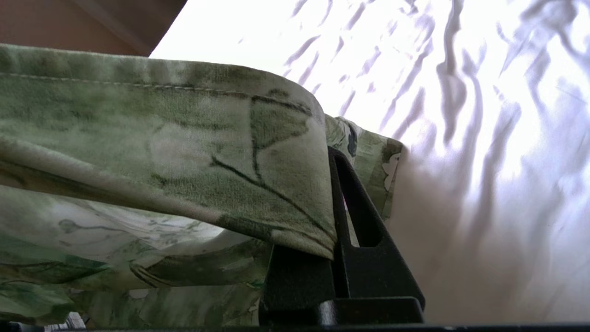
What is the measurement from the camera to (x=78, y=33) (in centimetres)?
122.5

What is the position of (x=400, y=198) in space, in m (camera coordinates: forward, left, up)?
(0.332, -0.117, -0.035)

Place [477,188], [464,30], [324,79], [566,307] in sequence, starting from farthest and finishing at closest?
[324,79] → [464,30] → [477,188] → [566,307]

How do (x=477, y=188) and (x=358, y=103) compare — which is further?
(x=358, y=103)

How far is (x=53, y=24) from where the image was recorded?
1158 millimetres

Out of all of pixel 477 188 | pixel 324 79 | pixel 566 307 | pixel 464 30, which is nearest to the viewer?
pixel 566 307

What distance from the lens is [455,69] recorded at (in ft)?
1.156

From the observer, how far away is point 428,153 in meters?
0.332

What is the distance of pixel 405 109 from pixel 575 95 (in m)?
0.158

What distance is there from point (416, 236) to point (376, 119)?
0.150 m

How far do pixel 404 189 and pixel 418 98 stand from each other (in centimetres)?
11.5

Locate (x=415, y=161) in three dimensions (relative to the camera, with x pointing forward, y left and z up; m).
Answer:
(0.337, -0.136, 0.006)

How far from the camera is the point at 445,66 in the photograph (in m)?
0.359

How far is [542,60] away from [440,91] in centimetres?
10.1

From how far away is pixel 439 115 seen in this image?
1.121ft

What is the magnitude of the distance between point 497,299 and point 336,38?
38.6 cm

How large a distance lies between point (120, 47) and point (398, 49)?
1.410 meters

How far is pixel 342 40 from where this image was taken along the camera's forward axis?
1.464 feet

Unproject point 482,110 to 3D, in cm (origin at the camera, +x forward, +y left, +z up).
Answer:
(32.3, -20.5, 6.1)

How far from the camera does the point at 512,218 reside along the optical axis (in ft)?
0.912

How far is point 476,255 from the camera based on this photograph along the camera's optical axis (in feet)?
0.920

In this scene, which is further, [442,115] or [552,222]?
[442,115]
